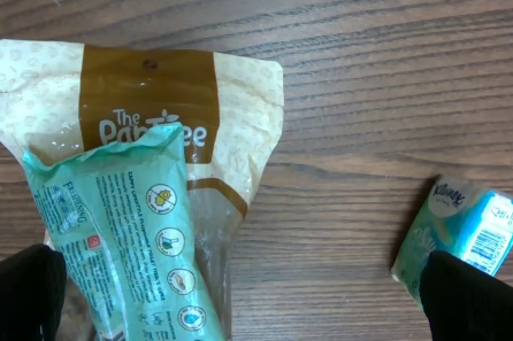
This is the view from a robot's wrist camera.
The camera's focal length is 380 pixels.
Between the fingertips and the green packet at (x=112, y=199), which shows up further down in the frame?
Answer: In the frame, the fingertips appear further down.
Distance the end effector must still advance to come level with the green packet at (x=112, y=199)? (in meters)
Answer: 0.060 meters more.
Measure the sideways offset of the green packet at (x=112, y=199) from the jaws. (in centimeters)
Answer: About 5.4 centimeters to the left.
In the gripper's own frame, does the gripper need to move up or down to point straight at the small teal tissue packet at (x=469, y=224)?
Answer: Move down.
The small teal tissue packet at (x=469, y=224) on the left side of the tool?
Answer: No.
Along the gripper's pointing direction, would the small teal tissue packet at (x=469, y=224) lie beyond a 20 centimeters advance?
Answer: No.
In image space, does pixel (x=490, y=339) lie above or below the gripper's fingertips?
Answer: In the camera image, pixel (x=490, y=339) is below the gripper's fingertips.
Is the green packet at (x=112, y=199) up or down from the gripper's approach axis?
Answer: Move the gripper down.
